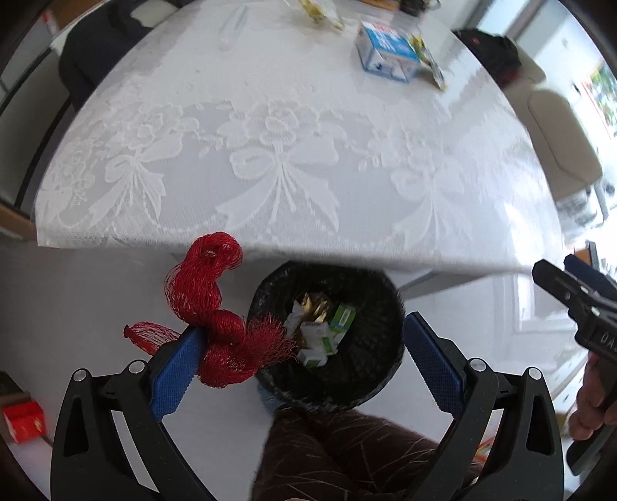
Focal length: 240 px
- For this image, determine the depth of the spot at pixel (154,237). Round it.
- 15 centimeters
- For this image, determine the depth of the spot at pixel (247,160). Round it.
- 18 centimeters
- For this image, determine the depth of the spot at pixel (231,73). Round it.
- 20 centimeters
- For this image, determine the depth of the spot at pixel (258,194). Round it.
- 17 centimeters
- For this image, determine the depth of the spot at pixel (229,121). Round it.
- 18 centimeters
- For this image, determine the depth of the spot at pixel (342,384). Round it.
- 41 centimeters
